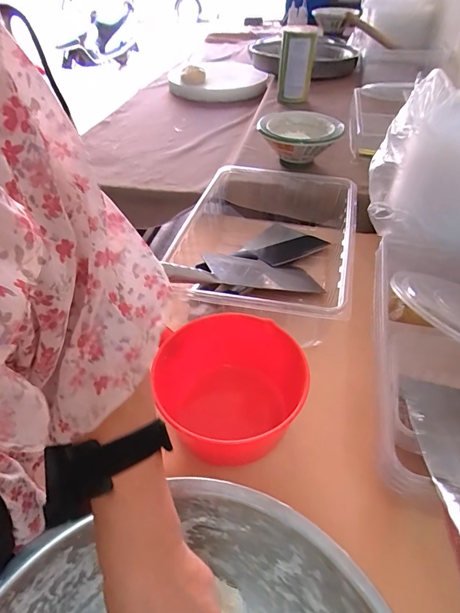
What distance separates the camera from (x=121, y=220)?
0.877 feet

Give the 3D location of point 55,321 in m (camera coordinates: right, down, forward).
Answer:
(-0.091, 0.008, 0.189)

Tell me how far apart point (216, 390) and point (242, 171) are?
18.26 inches

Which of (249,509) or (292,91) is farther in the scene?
(292,91)

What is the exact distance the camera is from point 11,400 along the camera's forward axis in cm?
16.2

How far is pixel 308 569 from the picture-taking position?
0.310 meters

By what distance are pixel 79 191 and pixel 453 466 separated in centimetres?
37.3

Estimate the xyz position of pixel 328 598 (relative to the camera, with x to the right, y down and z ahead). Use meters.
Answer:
(0.082, 0.243, 0.303)

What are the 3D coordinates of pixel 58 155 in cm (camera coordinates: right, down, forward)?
(-9.3, -8.1, 19.9)

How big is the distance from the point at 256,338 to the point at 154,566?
0.957ft

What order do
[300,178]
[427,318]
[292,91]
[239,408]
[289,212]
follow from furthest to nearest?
[292,91] > [289,212] > [300,178] > [239,408] > [427,318]

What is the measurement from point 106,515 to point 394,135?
594mm

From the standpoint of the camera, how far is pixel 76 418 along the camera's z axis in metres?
0.217

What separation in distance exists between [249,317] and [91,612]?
34.0 centimetres

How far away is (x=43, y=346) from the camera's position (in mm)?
197

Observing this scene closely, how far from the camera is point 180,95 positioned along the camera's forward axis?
1.551 m

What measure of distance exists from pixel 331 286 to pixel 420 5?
1.673 meters

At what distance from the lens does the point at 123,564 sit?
0.763 feet

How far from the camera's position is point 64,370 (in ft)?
0.696

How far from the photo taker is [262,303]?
480 millimetres

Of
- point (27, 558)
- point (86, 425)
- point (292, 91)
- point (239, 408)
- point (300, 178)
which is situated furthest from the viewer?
point (292, 91)

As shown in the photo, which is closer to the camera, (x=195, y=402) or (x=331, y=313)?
(x=331, y=313)

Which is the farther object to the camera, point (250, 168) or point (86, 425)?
point (250, 168)
